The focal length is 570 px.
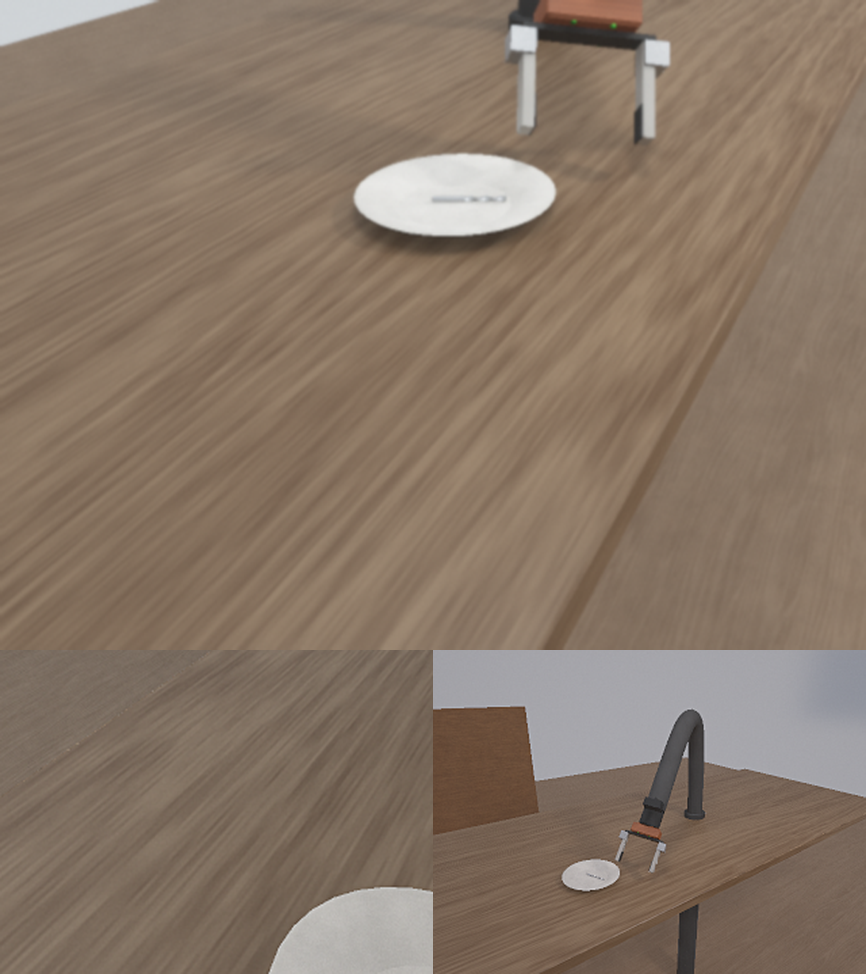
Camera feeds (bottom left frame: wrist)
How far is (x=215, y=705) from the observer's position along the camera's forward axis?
380 mm

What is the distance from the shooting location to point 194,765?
1.079 ft

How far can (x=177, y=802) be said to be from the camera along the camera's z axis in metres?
0.302

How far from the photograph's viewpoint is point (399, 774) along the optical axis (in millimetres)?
368

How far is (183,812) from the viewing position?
0.978 feet

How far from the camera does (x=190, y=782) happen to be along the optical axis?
12.47 inches

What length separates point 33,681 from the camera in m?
2.026
